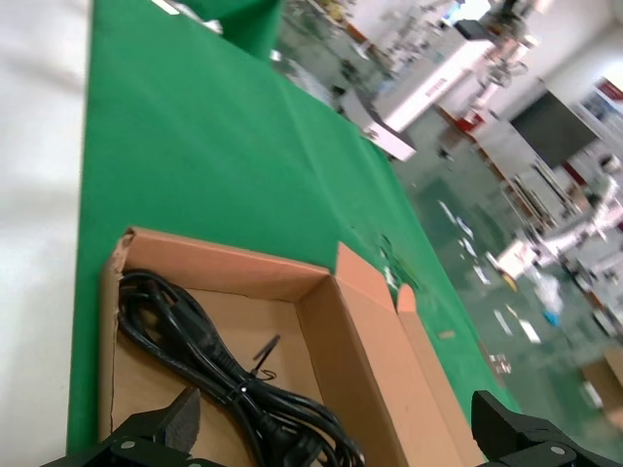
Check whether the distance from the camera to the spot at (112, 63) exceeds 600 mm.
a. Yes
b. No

b

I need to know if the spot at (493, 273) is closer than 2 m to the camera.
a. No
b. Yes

a

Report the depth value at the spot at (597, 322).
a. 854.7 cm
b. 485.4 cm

b

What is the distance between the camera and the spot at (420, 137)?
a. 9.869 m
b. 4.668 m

b

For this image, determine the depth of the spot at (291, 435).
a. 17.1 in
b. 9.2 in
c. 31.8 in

b

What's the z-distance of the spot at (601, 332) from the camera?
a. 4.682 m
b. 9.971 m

a

